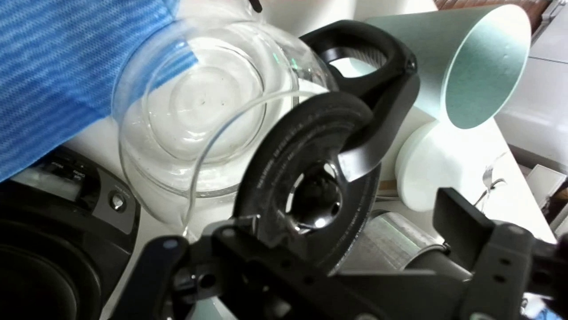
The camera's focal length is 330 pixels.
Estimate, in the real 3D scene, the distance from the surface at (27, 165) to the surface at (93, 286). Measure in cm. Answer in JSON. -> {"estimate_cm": 10.5}
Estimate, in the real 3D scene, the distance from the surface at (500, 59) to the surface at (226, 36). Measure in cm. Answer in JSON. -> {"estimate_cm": 21.7}
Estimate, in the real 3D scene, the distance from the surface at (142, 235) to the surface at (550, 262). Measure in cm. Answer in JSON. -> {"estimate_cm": 28.8}
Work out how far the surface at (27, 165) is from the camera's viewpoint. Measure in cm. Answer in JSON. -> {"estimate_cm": 19.3}
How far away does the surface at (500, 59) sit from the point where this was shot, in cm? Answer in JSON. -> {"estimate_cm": 26.1}
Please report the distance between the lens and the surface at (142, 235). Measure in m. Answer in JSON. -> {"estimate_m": 0.294}
